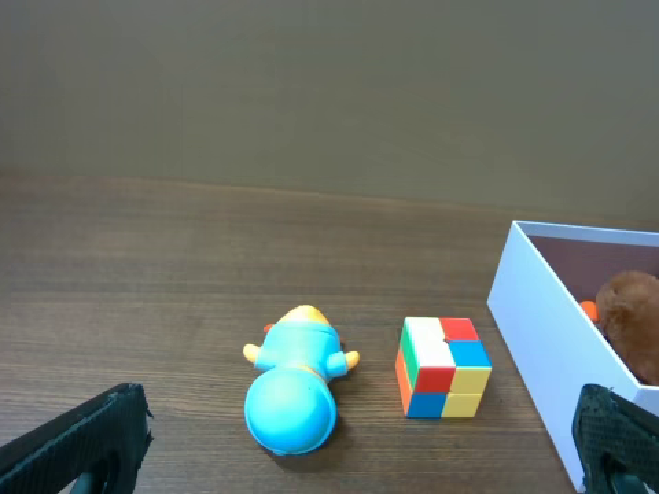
What is the depth value of the point at x=284, y=129? Maybe 58.6 centimeters.
What is the depth value of the point at x=69, y=155? Maybe 61.0 centimeters.
What is the depth value of the point at x=190, y=176? Maybe 62.1 centimeters.
What is the depth value of the point at x=142, y=118? Maybe 58.3 centimeters.
